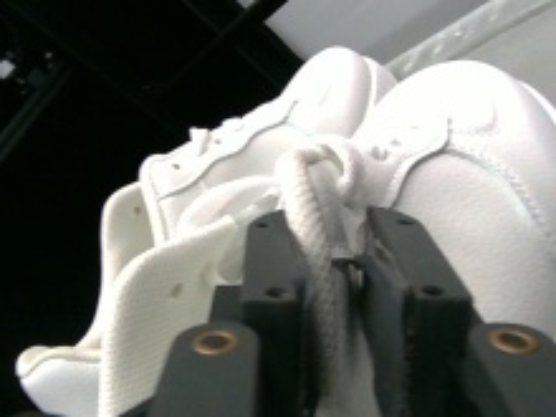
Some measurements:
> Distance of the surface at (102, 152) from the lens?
1.35 metres
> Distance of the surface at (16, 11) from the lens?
1.25 metres
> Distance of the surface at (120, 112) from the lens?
1.40 metres
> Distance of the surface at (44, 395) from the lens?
0.20 metres
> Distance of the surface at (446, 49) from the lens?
0.34 metres
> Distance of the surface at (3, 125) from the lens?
1.24 metres
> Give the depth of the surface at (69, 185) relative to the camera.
1.28 metres
